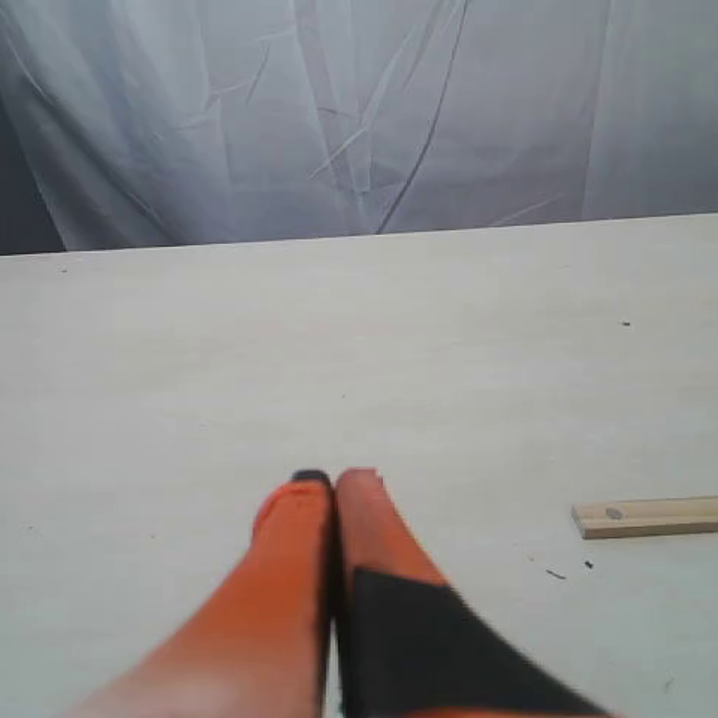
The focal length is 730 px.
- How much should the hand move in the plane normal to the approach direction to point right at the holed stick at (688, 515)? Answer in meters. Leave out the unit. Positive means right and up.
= 0.178, -0.147
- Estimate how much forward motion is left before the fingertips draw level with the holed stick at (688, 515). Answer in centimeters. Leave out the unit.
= 21.3
